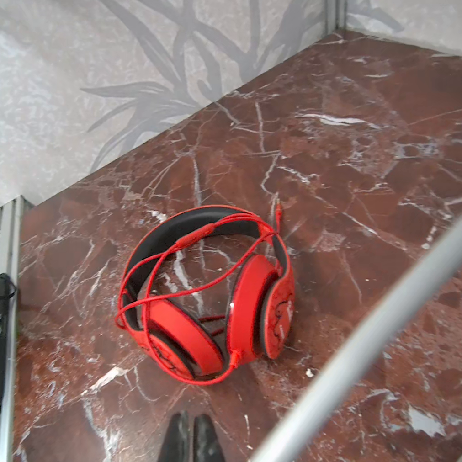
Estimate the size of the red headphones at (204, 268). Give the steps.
True size ≈ 18.4 cm
Edge pixels: (204, 206), (205, 385)
Size in pixels = √((205 − 204)² + (385 − 206)²) = 179 px
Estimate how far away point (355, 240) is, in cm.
31.8
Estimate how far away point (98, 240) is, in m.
0.47
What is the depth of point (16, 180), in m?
0.62
